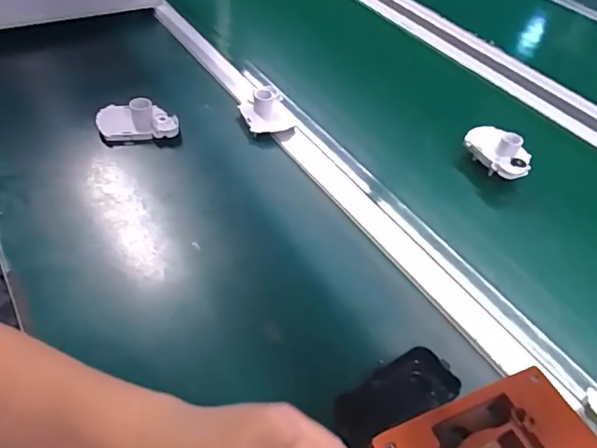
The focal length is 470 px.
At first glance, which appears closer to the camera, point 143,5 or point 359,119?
point 143,5

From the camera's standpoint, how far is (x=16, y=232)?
0.492m

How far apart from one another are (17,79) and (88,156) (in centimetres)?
29.8

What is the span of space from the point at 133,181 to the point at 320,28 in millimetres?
682

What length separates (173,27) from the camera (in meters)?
0.825

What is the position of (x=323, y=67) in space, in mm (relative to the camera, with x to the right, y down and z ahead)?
(60, -371, 1116)

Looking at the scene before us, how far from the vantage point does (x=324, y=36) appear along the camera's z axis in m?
1.081

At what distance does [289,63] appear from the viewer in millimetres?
1165

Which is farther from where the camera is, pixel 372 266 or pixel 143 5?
pixel 143 5

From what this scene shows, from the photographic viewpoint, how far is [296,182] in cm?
58.0

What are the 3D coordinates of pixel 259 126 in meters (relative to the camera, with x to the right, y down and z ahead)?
(-0.053, -0.135, 0.650)

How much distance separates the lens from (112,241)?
0.493m

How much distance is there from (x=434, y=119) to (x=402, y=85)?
109 mm

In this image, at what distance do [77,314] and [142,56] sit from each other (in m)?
0.489

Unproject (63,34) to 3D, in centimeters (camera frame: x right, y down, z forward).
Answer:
(-37.7, -30.4, 75.6)

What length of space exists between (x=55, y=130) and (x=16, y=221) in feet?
1.395

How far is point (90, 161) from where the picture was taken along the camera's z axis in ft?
2.011

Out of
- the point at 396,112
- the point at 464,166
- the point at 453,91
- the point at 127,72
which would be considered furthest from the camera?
the point at 396,112

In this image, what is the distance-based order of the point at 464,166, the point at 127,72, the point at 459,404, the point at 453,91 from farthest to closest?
1. the point at 453,91
2. the point at 127,72
3. the point at 464,166
4. the point at 459,404

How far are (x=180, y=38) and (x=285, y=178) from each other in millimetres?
415

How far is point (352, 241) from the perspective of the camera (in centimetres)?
54.7

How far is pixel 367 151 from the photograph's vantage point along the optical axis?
1.095m

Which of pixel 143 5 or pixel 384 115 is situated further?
pixel 384 115
